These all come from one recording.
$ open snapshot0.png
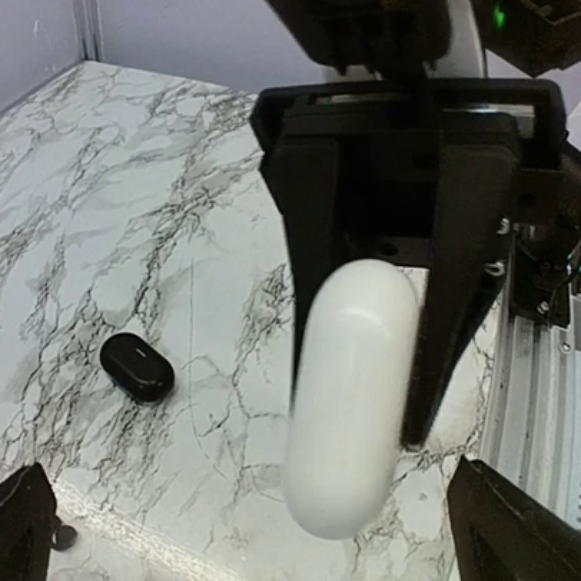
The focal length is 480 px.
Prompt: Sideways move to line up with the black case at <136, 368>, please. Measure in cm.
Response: 8.4 cm left

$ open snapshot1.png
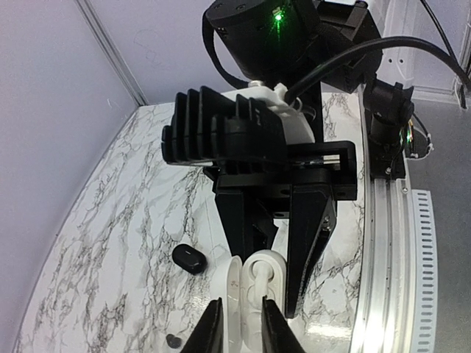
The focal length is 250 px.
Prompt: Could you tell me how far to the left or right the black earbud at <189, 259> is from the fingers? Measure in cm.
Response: 8.4 cm left

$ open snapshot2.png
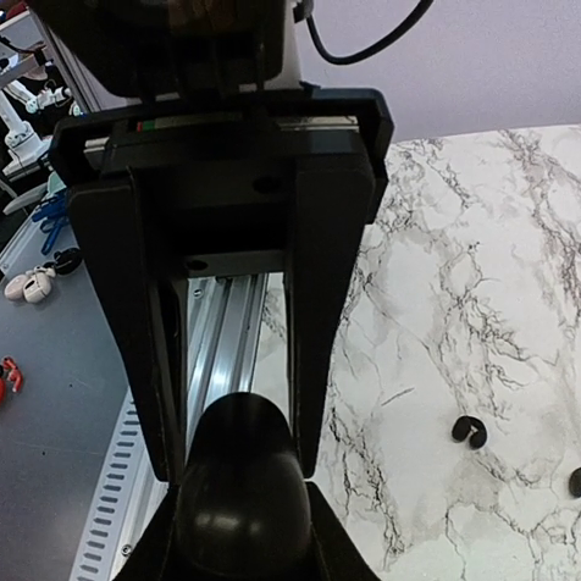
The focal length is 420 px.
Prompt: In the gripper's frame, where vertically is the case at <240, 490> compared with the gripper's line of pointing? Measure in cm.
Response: 2.9 cm up

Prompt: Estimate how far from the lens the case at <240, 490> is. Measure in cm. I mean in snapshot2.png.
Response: 6.6 cm

